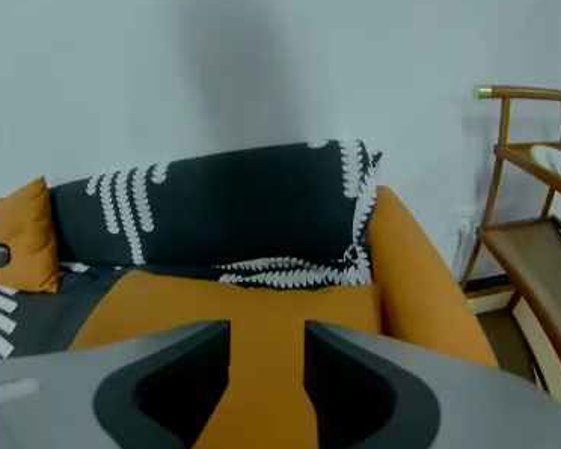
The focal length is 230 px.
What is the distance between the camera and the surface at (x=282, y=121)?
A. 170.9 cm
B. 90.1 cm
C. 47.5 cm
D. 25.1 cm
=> C.
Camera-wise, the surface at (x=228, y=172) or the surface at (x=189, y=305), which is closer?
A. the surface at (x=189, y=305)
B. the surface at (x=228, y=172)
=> A.
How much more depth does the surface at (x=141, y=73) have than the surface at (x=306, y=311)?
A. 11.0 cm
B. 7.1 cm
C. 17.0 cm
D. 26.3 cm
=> A.
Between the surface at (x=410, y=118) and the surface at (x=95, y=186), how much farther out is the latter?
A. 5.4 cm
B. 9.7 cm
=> B.
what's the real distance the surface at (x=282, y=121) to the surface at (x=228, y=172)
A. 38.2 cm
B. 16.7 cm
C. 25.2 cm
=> B.
